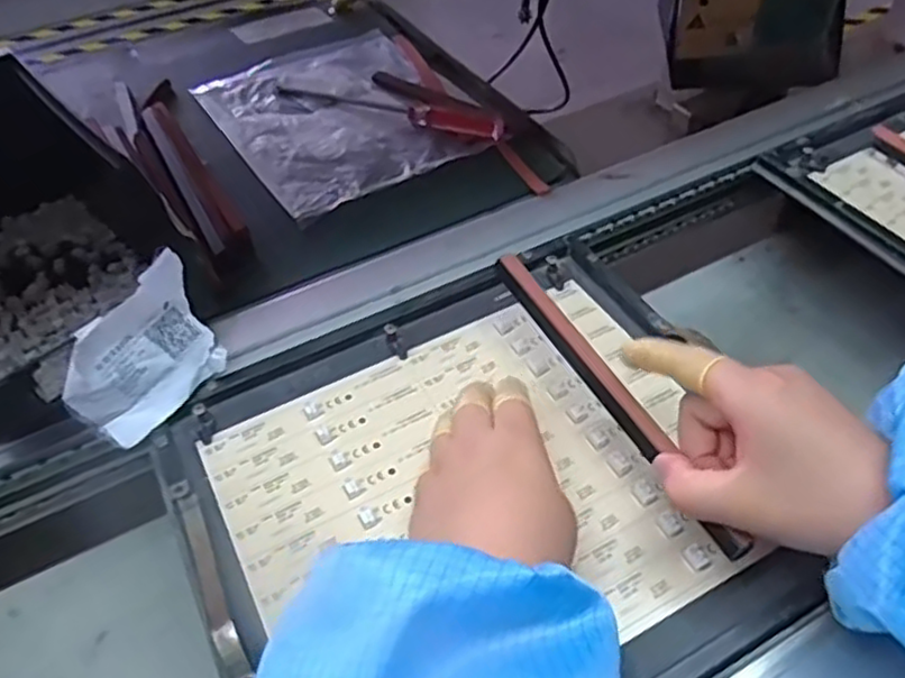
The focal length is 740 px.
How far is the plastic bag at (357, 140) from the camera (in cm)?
65.9
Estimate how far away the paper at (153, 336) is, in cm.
41.6
